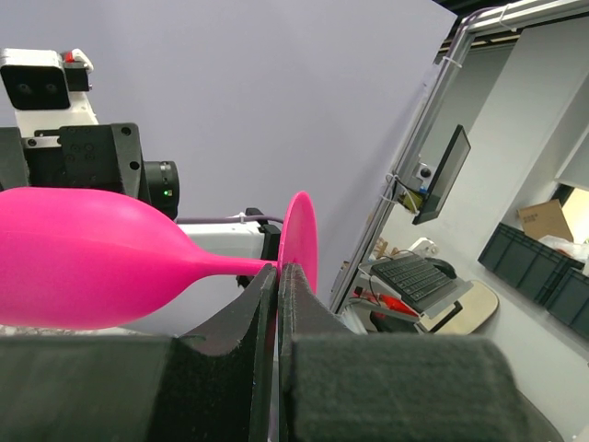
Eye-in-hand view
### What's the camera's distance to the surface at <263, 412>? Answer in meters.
0.077 m

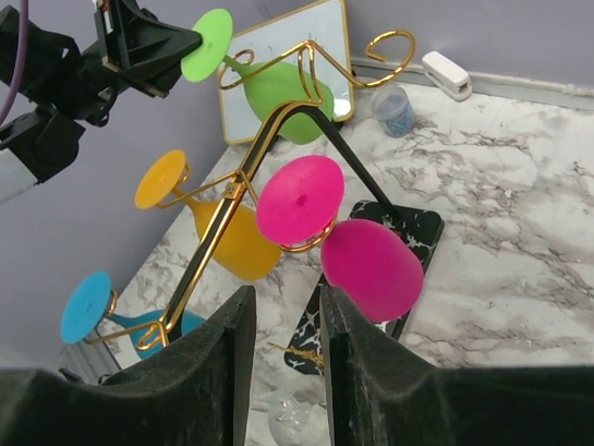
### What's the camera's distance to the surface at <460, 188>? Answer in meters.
0.585 m

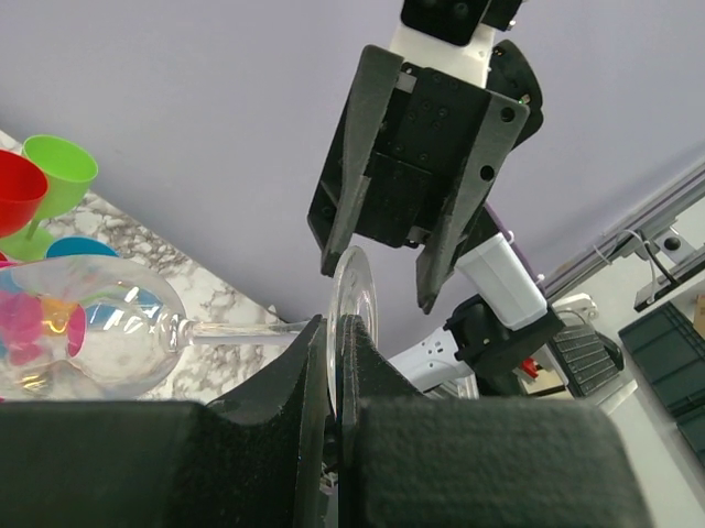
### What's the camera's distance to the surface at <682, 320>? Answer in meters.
2.372 m

